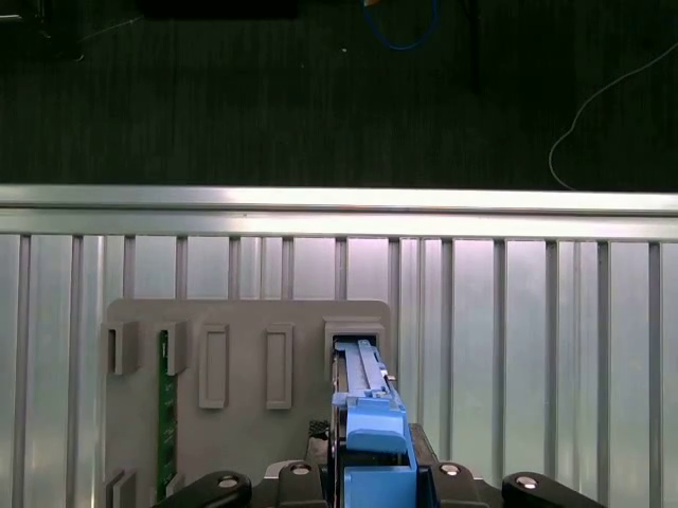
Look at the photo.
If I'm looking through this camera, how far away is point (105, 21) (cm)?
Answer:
About 113.7 centimeters from the camera.
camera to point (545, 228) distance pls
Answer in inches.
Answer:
Roughly 12.4 inches from the viewpoint.
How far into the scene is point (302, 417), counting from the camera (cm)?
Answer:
Estimated at 30.1 centimeters.
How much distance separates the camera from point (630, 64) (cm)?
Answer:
The depth is 116.5 centimeters.
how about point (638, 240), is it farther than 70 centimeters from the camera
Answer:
no
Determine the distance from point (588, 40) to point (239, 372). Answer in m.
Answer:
The distance is about 1.349 meters.
